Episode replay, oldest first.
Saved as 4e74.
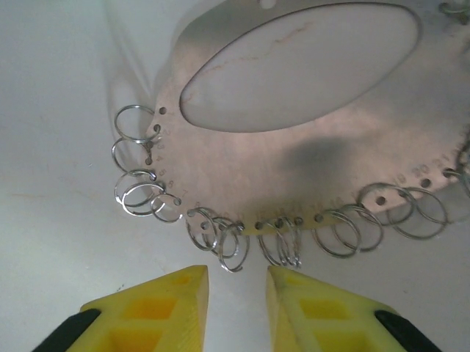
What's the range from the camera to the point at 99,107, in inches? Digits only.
6.5
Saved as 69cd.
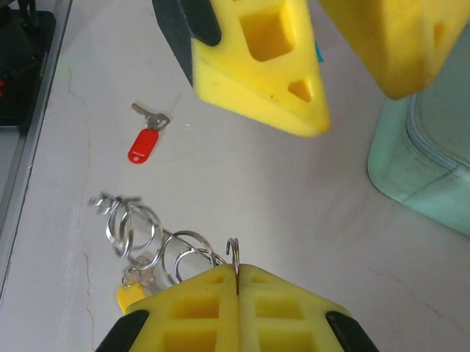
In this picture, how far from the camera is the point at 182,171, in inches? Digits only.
12.5
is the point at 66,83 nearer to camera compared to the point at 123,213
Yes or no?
no
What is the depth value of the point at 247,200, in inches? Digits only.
12.2
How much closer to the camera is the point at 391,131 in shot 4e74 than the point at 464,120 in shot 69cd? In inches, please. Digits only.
5.9
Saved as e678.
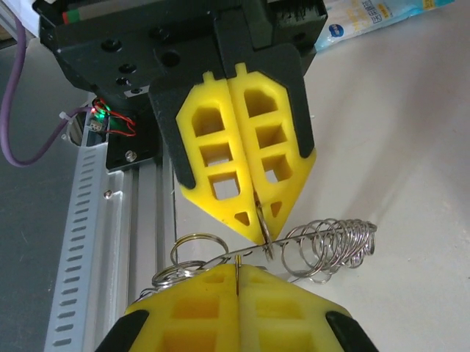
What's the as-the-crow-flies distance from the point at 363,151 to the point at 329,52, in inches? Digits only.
6.1
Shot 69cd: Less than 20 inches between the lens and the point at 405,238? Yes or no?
yes
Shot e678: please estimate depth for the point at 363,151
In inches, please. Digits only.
11.0
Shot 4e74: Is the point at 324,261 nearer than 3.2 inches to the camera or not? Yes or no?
no
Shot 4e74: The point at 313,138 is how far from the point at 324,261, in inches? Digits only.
2.4
